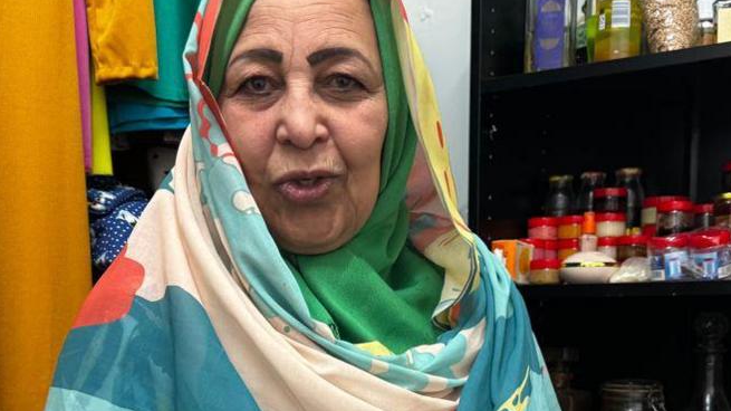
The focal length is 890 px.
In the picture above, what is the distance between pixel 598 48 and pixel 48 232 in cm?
98

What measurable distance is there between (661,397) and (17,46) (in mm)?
1240

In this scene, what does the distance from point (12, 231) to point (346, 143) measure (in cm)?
54

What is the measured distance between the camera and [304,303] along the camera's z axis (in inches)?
35.7

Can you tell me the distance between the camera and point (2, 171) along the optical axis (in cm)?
122

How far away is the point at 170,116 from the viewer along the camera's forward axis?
53.5 inches

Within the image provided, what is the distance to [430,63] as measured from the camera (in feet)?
6.93

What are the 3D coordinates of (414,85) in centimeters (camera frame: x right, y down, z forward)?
(6, -14, 102)

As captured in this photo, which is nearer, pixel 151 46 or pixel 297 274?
pixel 297 274

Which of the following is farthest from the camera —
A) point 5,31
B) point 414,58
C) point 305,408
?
point 5,31

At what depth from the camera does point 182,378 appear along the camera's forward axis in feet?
2.86

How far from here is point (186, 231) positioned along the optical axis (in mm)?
935

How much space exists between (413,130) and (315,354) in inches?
12.3

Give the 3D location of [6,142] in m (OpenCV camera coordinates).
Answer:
(-0.50, -0.09, 1.22)

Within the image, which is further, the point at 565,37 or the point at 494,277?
the point at 565,37

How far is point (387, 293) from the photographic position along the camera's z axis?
1.01 metres

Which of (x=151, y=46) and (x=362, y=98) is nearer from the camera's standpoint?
(x=362, y=98)

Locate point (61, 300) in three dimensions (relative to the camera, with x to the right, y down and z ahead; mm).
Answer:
(-434, 137, 1253)

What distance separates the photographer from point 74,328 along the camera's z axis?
0.92 metres

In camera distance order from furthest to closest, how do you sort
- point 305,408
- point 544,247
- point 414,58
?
point 544,247 > point 414,58 > point 305,408

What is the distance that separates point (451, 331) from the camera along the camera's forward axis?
104 cm

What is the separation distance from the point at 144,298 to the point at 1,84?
19.4 inches

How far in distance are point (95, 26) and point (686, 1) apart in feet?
3.18
